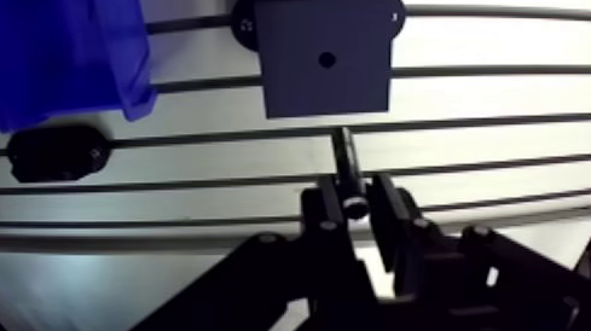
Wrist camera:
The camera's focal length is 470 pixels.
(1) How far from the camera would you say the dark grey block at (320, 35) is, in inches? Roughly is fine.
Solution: Approximately 10 in
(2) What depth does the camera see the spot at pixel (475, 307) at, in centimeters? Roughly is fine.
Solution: Approximately 9 cm
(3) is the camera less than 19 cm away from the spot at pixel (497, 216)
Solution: Nope
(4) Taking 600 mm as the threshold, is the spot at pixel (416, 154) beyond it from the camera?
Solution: Nope
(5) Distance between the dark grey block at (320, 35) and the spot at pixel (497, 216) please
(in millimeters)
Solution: Approximately 310 mm
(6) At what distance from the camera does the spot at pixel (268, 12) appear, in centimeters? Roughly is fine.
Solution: Approximately 23 cm
